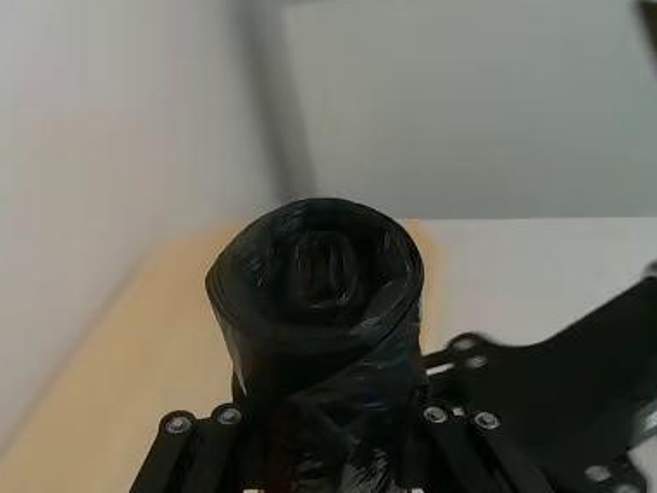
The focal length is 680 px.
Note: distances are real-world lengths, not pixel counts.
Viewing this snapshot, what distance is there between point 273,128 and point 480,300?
465 millimetres

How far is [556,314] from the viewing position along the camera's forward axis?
0.569m

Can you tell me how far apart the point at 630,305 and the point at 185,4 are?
0.577 m

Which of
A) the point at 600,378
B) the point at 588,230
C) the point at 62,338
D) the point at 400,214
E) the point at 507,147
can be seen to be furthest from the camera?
the point at 400,214

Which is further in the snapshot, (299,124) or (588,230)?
(299,124)

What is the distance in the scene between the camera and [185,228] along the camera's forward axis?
70.4cm

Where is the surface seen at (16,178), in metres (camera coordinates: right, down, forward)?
(-0.213, -0.046, 0.460)

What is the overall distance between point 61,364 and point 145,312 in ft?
0.331

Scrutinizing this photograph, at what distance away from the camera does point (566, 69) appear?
2.607ft

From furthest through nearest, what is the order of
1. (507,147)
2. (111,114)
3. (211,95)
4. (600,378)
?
(507,147) → (211,95) → (111,114) → (600,378)

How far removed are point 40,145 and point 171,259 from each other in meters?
0.169

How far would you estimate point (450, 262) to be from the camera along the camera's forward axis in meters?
0.651

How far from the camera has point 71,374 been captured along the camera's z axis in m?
0.503

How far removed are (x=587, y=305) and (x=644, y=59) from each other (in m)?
0.354

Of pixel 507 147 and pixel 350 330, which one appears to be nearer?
pixel 350 330

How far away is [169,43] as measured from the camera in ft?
2.194

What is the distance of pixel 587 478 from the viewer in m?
0.200

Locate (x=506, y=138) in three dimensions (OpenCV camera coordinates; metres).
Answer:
(0.218, -0.131, 0.855)

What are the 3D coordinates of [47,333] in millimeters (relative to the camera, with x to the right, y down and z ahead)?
(-208, 64, 491)

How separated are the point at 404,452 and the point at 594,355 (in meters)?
0.115

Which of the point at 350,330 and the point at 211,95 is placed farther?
the point at 211,95

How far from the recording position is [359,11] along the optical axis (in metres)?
0.782

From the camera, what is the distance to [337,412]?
0.474 ft
